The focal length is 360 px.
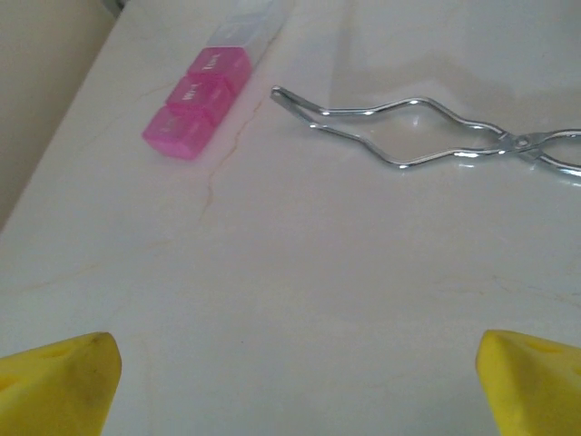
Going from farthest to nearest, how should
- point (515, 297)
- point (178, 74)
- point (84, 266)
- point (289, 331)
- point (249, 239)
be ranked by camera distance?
point (178, 74), point (84, 266), point (249, 239), point (289, 331), point (515, 297)

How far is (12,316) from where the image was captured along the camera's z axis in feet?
0.739

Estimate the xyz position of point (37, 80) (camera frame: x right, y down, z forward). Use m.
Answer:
(-0.242, -0.131, 0.337)

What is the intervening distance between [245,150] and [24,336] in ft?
0.575

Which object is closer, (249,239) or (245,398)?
(245,398)

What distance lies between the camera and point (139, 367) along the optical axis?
17.6cm

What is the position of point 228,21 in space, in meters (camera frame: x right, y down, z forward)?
(-0.051, -0.160, 0.290)

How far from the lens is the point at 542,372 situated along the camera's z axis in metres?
0.071

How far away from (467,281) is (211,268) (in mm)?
124

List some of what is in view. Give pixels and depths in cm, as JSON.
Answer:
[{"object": "pink compartment box", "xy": [195, 110], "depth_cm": 23.9}]

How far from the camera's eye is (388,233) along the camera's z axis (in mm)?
167

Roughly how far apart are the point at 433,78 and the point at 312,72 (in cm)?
8.0

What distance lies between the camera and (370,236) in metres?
0.170

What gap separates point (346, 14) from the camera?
0.262 m

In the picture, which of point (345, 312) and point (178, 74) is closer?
point (345, 312)

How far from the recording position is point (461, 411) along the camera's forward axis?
0.409 feet

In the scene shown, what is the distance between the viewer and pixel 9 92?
1.027ft

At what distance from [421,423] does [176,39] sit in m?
0.351
